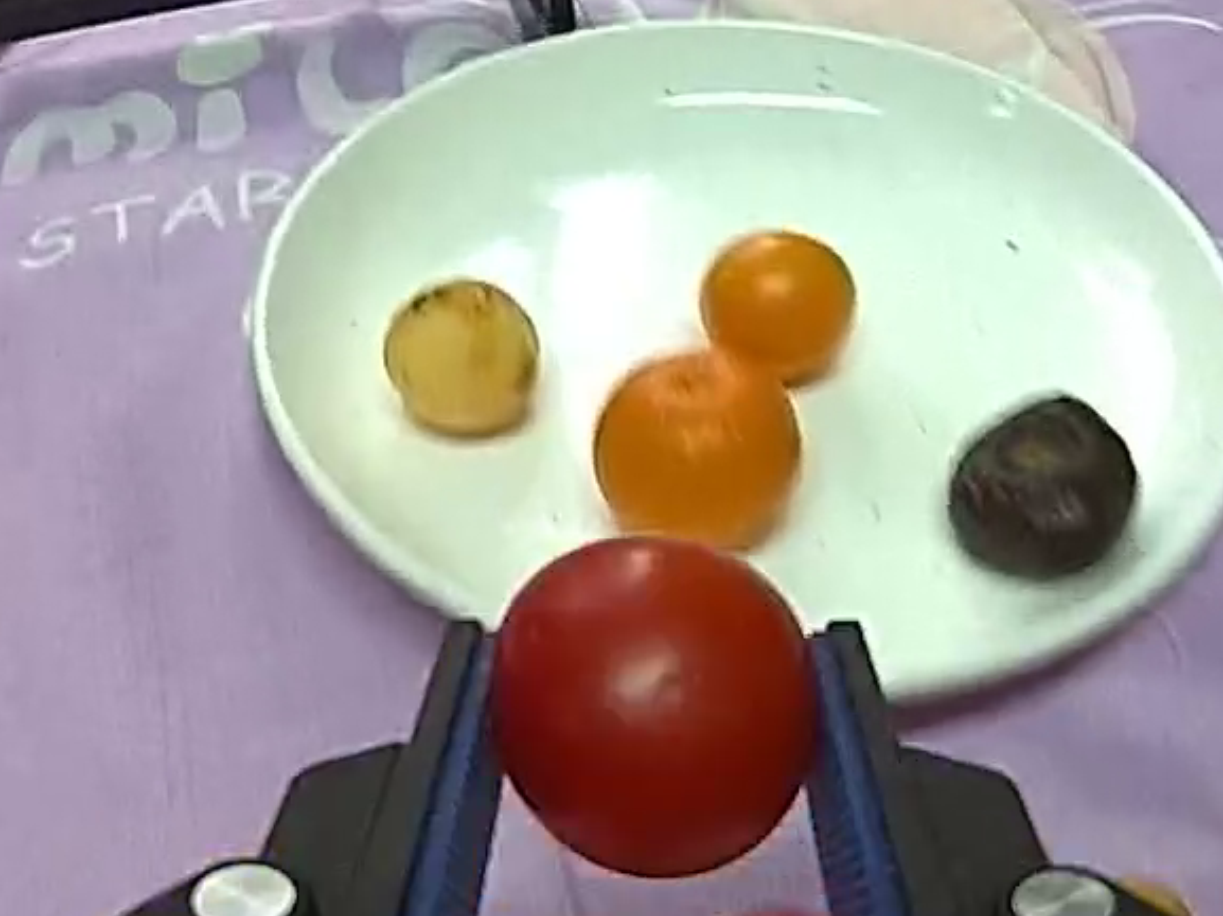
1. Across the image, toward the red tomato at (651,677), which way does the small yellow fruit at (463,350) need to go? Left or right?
right
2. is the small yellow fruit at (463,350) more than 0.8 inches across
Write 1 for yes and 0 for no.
1
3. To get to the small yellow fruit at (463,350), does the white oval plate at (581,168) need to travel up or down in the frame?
down
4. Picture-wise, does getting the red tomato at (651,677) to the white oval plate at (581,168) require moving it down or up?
up
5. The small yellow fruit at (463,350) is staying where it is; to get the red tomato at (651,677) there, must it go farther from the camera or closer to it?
farther
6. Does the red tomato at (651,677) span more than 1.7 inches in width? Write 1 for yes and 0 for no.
0
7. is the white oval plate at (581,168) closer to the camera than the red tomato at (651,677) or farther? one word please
farther
